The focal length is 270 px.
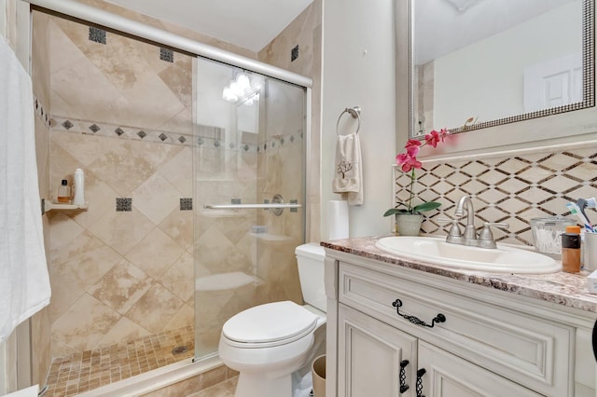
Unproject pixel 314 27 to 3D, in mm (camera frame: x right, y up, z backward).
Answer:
(107, 1121, -1743)

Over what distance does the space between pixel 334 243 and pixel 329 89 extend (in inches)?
44.4

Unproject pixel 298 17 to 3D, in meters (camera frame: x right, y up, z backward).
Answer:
(0.00, 1.28, -1.88)

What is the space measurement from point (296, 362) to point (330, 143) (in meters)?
1.21

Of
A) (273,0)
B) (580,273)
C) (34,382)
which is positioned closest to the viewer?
(580,273)

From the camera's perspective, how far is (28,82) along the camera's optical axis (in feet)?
2.46

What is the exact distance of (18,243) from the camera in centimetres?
66

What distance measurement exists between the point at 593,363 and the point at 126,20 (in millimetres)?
1814

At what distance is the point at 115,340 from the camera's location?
186 cm

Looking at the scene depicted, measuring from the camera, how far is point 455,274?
2.01 ft

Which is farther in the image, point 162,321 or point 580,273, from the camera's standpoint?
point 162,321

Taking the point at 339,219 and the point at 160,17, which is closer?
the point at 339,219

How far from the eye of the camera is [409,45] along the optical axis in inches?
49.8

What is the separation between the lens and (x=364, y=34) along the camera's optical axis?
147 centimetres

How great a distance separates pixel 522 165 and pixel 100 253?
7.76ft

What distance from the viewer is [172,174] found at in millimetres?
2061

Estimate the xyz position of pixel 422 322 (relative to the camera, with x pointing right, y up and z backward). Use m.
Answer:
(0.32, -0.33, -0.70)

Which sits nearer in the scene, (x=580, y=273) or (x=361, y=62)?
(x=580, y=273)

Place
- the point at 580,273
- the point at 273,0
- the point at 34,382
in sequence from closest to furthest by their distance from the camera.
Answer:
the point at 580,273 < the point at 34,382 < the point at 273,0

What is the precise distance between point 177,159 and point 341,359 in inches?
71.0

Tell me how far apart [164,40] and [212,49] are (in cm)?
24

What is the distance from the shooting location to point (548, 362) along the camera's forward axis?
19.7 inches

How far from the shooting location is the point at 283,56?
207cm
